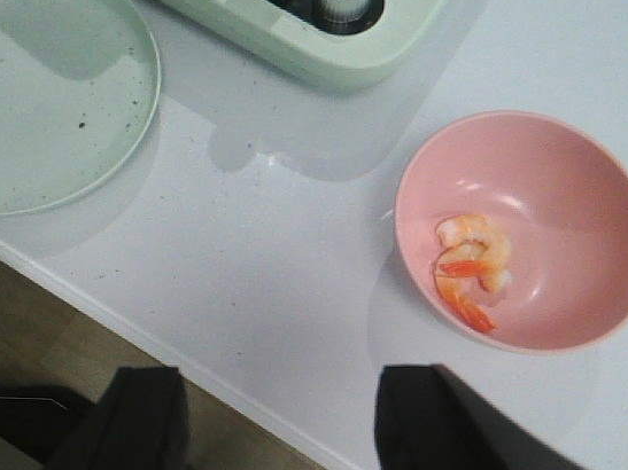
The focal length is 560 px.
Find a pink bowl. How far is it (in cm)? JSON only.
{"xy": [594, 178], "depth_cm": 31.8}
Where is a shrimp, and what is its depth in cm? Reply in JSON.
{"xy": [468, 266], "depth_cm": 32.8}
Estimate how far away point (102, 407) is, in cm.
9.6
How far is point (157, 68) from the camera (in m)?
0.358
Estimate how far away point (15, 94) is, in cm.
37.0
